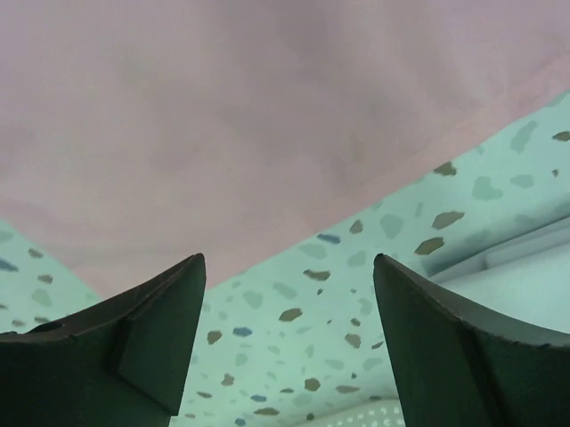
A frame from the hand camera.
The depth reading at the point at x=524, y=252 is 215mm.
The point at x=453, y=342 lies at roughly 75mm from the camera.
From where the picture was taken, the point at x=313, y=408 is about 356mm away.
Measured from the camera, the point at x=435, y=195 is 221mm away.
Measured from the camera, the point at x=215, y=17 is 169mm away.
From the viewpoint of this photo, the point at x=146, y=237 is 242mm away.
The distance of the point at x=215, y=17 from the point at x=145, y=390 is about 164mm.
